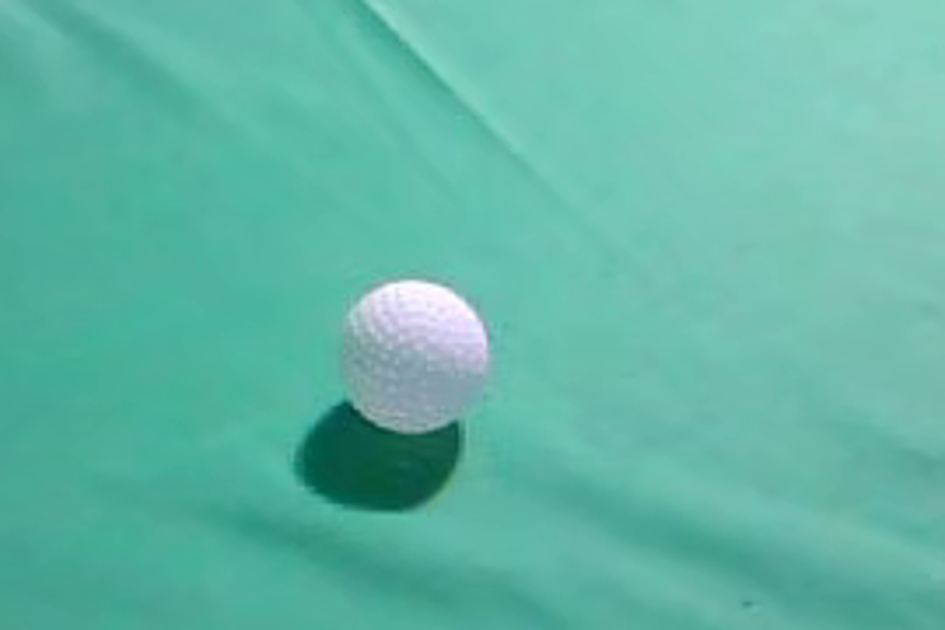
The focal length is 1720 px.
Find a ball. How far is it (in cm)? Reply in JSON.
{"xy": [414, 344], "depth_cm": 43.9}
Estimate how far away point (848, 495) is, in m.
0.44
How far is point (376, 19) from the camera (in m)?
0.64
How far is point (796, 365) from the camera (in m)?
0.48
